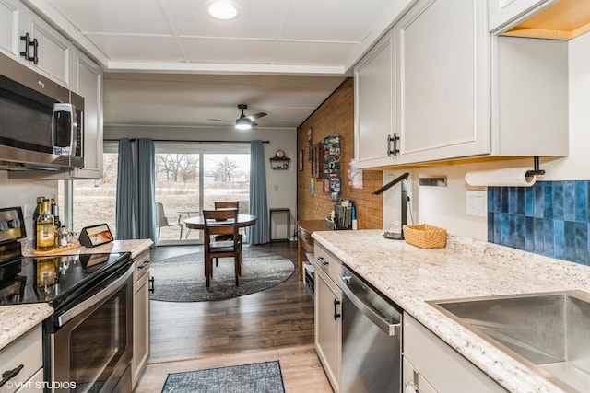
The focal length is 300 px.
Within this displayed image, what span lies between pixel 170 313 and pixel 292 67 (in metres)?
2.59

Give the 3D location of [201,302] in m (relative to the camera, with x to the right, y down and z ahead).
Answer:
(-0.99, 1.13, 3.22)

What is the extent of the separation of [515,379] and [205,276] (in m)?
3.87

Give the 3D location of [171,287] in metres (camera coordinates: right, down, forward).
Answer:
(-1.48, 1.09, 3.63)

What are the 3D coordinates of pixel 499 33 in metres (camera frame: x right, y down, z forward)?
(0.73, -0.58, 1.08)

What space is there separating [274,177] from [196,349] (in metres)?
4.28

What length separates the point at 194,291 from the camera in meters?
3.53

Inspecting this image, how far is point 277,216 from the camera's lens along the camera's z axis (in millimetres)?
6391

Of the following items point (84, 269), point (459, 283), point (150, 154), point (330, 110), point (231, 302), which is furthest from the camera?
point (150, 154)

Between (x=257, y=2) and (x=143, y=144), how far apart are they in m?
4.76

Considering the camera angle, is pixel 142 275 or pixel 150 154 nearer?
pixel 142 275

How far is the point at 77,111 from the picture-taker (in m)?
1.85

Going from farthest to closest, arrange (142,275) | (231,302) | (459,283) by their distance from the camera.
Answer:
(231,302) > (142,275) > (459,283)

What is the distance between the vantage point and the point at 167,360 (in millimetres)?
2223

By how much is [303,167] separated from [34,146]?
177 inches

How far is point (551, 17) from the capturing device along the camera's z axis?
1.03 metres

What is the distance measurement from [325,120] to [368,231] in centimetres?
226

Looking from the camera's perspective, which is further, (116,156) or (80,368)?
(116,156)

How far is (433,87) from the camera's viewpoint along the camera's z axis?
4.58ft

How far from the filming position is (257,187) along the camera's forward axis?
609cm

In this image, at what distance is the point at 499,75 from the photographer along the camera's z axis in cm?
110

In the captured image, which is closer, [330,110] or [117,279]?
[117,279]

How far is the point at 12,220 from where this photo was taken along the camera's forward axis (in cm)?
172
